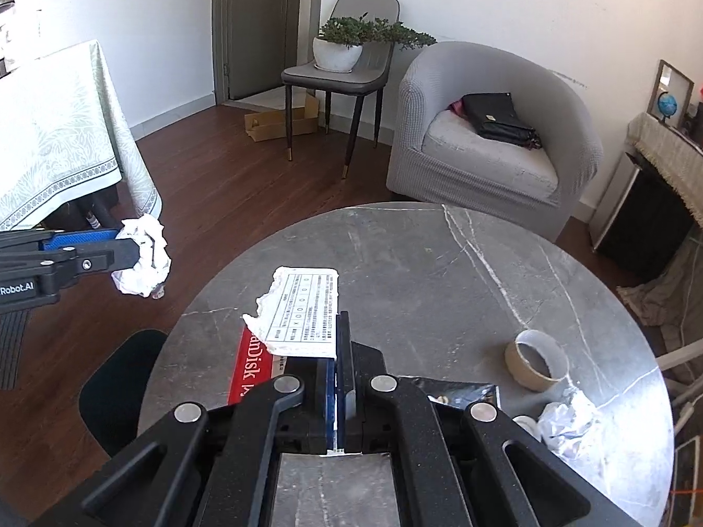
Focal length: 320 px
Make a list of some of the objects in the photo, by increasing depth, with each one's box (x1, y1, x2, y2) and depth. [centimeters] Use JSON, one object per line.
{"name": "red SanDisk package", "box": [228, 326, 286, 404], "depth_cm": 12.9}
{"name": "black plastic packet", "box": [397, 377, 500, 410], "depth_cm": 17.5}
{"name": "beige tape roll", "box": [505, 330, 569, 392], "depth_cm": 20.1}
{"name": "gray chair", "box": [386, 42, 602, 241], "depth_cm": 97.9}
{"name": "black bag", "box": [462, 93, 542, 149], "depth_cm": 105.0}
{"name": "potted green plant", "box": [313, 14, 436, 73], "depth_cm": 117.7}
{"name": "cardboard box", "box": [244, 94, 319, 142], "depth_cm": 166.0}

